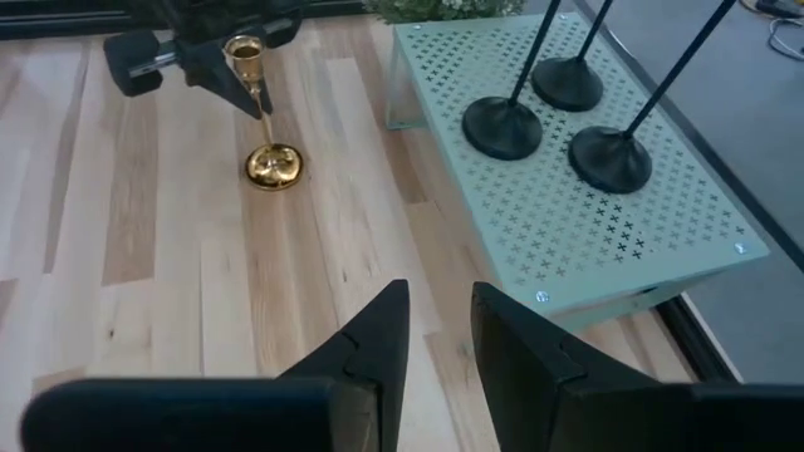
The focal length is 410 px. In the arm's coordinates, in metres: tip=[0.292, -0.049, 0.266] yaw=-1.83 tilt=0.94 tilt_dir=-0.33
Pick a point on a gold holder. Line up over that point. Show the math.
Gold holder: at (274, 163)
Going straight down, the gripper lands at: (382, 432)
Offset right in the image ≈ -0.133 m
Offset up in the image ≈ 0.274 m
Image right, in the arm's axes = (cos(yaw), sin(yaw)) = (cos(-1.83), sin(-1.83)) = (-0.256, -0.967)
Image up, in the arm's axes = (-sin(yaw), cos(yaw)) = (0.967, -0.256)
Move = offset right * image right + offset up * image up = -0.133 * (-0.256, -0.967) + 0.274 * (0.967, -0.256) = (0.299, 0.058) m
Target = tip + move = (0.292, -0.049) + (0.299, 0.058) = (0.591, 0.009) m
Distance to move = sqrt(0.299^2 + 0.058^2) = 0.305 m
Lined up to begin with (within 0.02 m)? 0.305 >= 0.02, so no
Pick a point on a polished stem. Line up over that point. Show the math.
Polished stem: at (543, 35)
Going straight down, the gripper lands at: (382, 432)
Offset right in the image ≈ 0.093 m
Offset up in the image ≈ 0.222 m
Image right, in the arm's axes = (cos(yaw), sin(yaw)) = (cos(-1.83), sin(-1.83)) = (-0.256, -0.967)
Image up, in the arm's axes = (-sin(yaw), cos(yaw)) = (0.967, -0.256)
Move = offset right * image right + offset up * image up = 0.093 * (-0.256, -0.967) + 0.222 * (0.967, -0.256) = (0.191, -0.147) m
Target = tip + move = (0.292, -0.049) + (0.191, -0.147) = (0.483, -0.196) m
Distance to move = sqrt(0.191^2 + (-0.147)^2) = 0.241 m
Lined up to begin with (within 0.02 m)? 0.241 >= 0.02, so no
